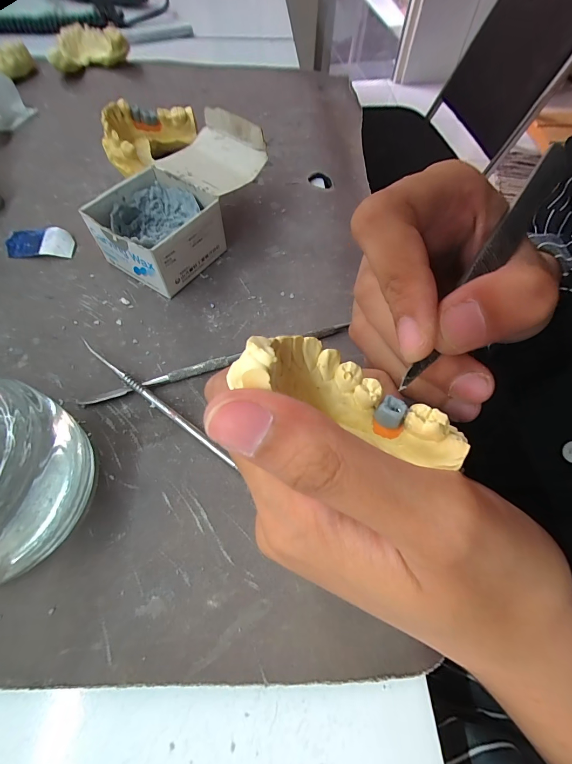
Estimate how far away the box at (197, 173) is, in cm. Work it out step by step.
Edges: (105, 258), (262, 133)
Physical size ≈ 12.2 cm
Size in pixels = √((262 - 105)² + (258 - 133)²) = 201 px
Focal length ≈ 330 px
Depth = focal length · physical size / size in pixels = 330 · 12.2 / 201 = 20.0 cm
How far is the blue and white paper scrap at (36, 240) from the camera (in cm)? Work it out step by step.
Edges: (5, 242), (76, 243)
Physical size ≈ 4.5 cm
Size in pixels = √((76 - 5)² + (243 - 242)²) = 71 px
Depth = focal length · physical size / size in pixels = 330 · 4.5 / 71 = 20.9 cm
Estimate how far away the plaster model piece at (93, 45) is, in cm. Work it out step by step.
Edges: (47, 57), (129, 43)
Physical size ≈ 8.0 cm
Size in pixels = √((129 - 47)² + (57 - 43)²) = 83 px
Depth = focal length · physical size / size in pixels = 330 · 8.0 / 83 = 31.8 cm
